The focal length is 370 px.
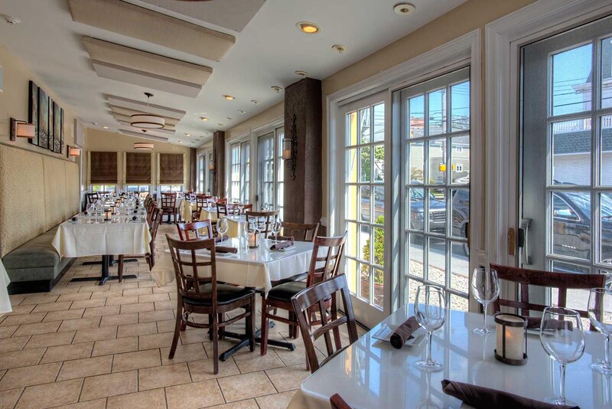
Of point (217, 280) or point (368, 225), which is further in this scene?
point (368, 225)

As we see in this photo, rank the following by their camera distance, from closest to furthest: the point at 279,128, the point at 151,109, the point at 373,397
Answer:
1. the point at 373,397
2. the point at 279,128
3. the point at 151,109

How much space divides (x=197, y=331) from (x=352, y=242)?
1828 mm

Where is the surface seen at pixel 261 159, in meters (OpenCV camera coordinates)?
(-0.89, -0.89, 7.41)

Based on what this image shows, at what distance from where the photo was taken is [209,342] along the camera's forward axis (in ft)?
10.6

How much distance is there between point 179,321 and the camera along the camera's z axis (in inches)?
112

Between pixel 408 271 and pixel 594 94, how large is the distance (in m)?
1.89

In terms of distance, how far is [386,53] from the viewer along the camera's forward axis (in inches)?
133

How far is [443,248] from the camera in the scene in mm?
2957

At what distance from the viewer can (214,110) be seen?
7145 millimetres

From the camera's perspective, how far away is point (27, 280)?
444 cm

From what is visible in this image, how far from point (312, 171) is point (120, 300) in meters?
2.70

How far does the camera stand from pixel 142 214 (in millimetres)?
5941

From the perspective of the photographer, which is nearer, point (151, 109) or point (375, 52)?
point (375, 52)

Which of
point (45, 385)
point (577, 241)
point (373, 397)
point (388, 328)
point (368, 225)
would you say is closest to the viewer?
point (373, 397)

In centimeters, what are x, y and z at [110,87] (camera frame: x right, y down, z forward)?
(-345, -206, 658)

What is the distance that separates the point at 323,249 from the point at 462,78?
1.71 m

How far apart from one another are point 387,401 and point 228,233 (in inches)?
201

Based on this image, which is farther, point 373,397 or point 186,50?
point 186,50

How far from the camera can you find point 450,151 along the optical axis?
9.39 feet

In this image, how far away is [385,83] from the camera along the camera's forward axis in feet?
11.3

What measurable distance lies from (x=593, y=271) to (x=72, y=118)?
1093 centimetres

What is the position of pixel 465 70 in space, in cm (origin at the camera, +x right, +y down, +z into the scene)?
(117, -99, 274)
